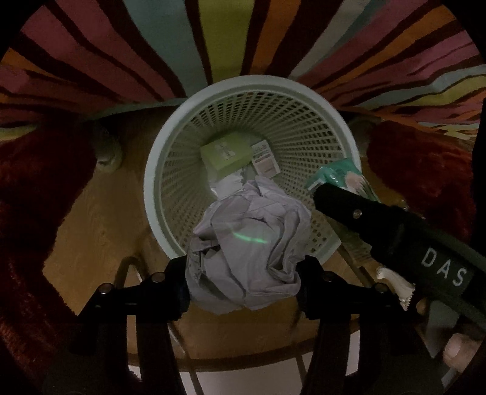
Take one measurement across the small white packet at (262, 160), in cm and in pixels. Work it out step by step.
Physical span: about 4.7 cm
Edge pixels: (253, 165), (273, 155)
Span in pixels = sqrt((273 - 253)^2 + (165 - 155)^2) = 22 px
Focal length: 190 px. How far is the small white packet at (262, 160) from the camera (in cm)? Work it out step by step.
Distance from the camera = focal length * physical span / span in pixels = 190 * 4.7 / 22 = 40.6 cm
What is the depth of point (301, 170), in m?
0.31
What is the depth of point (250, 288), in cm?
7.4
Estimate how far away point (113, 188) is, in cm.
36.9
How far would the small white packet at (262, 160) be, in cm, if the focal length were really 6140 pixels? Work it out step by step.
Distance from the camera = focal length * physical span / span in pixels = 6140 * 4.7 / 22 = 1311.7 cm
